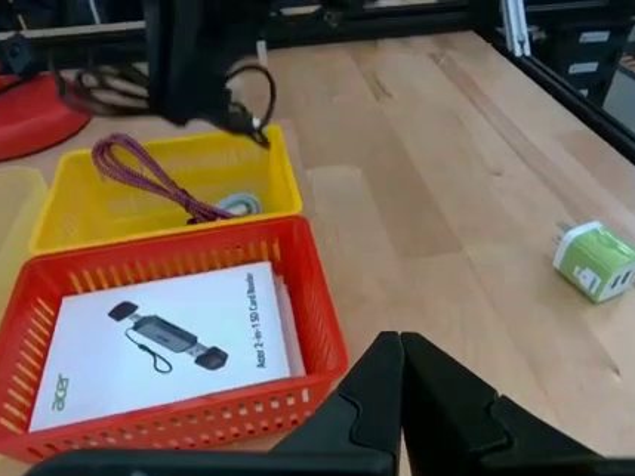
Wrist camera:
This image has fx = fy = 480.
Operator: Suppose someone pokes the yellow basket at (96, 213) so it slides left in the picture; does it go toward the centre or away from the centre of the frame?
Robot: Away from the centre
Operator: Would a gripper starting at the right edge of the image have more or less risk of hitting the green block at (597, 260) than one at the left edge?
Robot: More
